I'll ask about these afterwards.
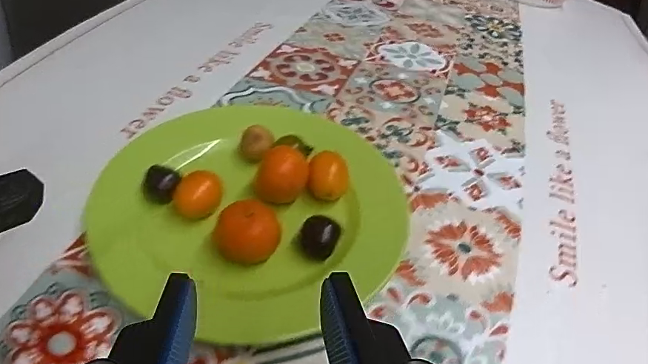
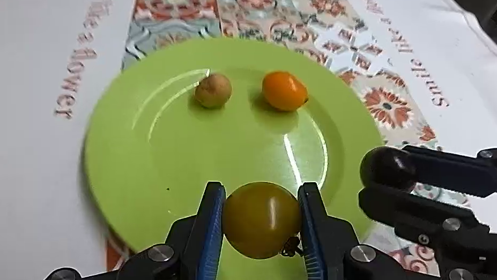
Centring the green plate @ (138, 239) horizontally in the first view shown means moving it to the right.
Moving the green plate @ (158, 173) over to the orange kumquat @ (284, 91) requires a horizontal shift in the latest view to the right.
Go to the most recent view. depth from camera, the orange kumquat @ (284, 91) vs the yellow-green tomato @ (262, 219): farther
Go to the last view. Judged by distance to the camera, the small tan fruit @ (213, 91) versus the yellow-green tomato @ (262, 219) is farther.
